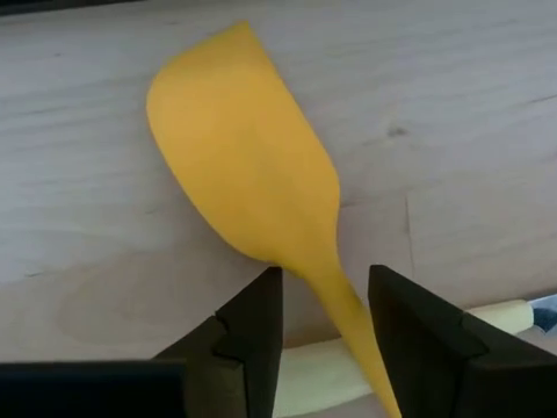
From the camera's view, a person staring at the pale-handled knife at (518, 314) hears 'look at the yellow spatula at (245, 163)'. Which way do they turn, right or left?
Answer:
Left.
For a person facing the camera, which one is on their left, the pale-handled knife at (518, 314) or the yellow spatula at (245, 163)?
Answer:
The pale-handled knife.
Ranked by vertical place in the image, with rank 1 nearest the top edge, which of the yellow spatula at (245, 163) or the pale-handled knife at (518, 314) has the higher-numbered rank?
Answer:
The pale-handled knife.
